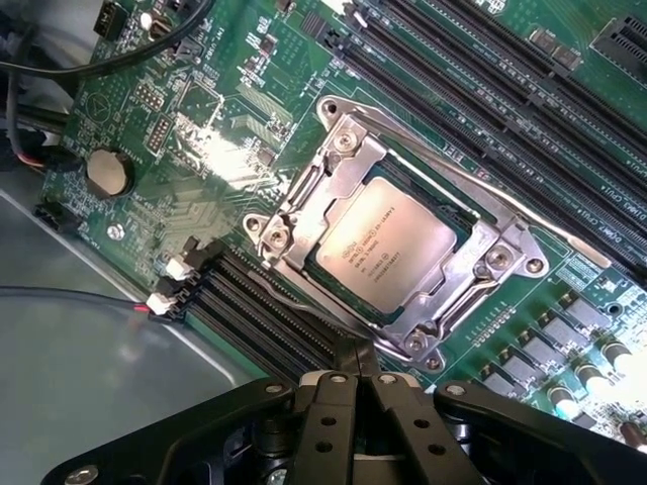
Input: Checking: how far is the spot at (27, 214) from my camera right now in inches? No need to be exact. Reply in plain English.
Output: The z-distance from the camera to the spot at (27, 214) is 7 inches.
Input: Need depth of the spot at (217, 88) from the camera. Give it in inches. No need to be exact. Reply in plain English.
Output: Judging by eye, the spot at (217, 88) is 6 inches from the camera.
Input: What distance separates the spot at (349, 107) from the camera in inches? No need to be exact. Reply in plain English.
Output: Looking through the camera, the spot at (349, 107) is about 6 inches away.
